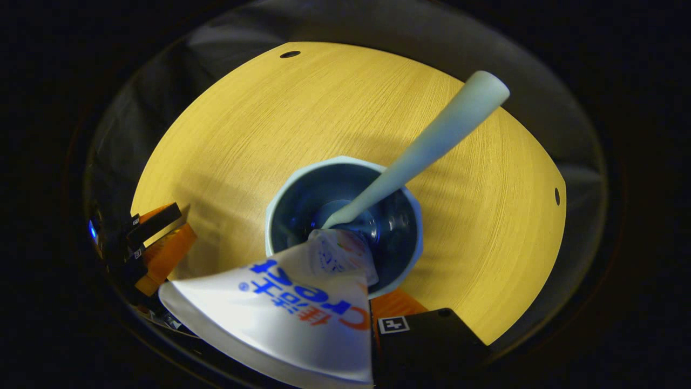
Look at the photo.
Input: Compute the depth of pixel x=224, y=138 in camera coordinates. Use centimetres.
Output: Somewhere near 20 cm.
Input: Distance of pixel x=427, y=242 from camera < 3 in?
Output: Nope
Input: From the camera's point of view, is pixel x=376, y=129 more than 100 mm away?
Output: Yep
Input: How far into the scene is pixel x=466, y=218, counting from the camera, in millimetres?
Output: It's about 182 mm away.
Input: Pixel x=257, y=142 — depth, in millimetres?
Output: The camera is 197 mm from pixel x=257, y=142.
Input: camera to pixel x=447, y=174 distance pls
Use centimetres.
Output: Around 19 cm.
